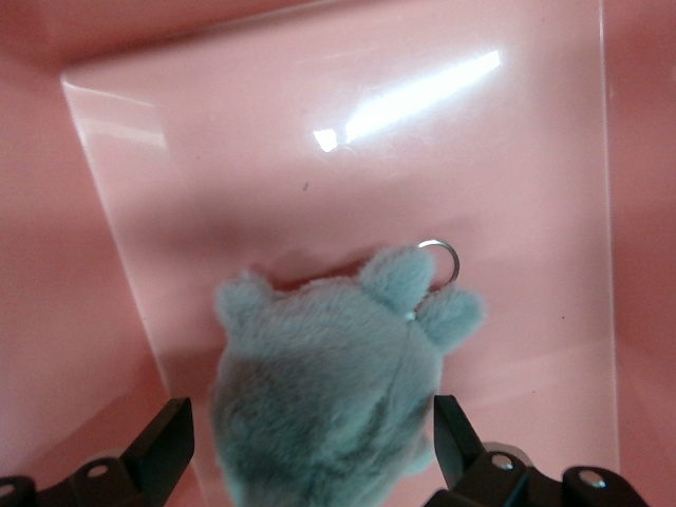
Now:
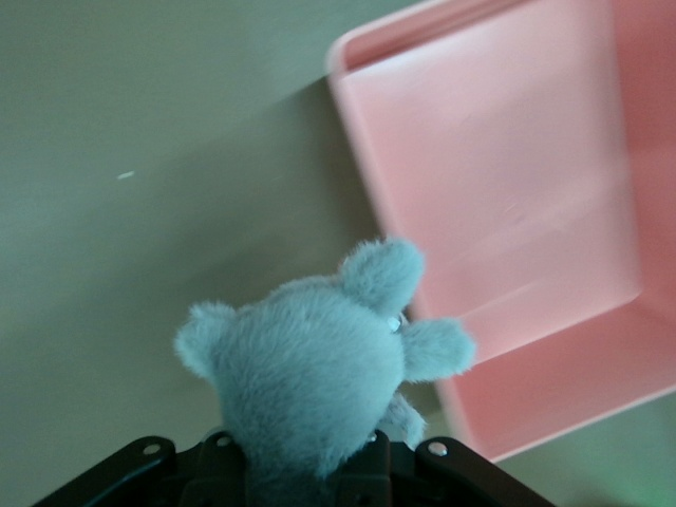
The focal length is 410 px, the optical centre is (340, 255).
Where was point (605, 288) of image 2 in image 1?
out of view
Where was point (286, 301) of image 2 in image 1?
moved
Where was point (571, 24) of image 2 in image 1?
[518, 54]
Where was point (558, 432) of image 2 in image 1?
out of view
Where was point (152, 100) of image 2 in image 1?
out of view
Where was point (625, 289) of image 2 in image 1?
out of view
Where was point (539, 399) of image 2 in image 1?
out of view
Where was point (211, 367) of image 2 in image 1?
moved
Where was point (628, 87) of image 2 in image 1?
[620, 190]
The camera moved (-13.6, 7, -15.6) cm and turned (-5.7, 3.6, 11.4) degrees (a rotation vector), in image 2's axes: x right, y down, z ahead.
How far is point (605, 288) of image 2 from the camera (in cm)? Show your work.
In image 1: out of view, so can't triangulate
Estimated depth: about 39.7 cm
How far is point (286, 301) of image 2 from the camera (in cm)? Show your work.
In image 1: it moved, so can't triangulate
Estimated depth: about 12.3 cm
